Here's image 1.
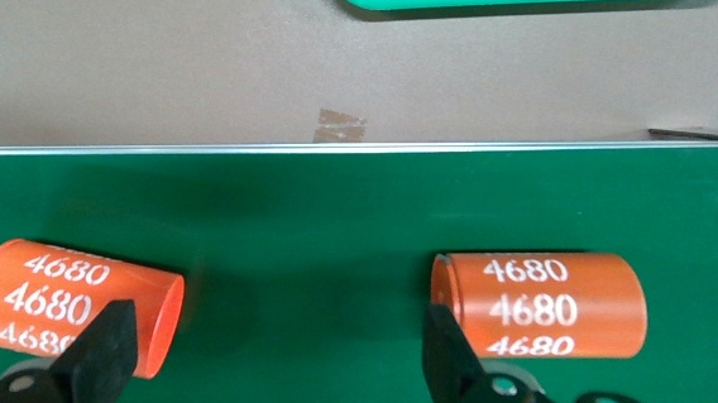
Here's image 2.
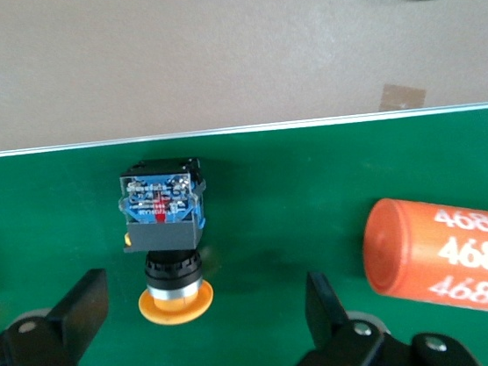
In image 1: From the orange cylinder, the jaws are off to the right as seen in the photo.
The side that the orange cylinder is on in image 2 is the right.
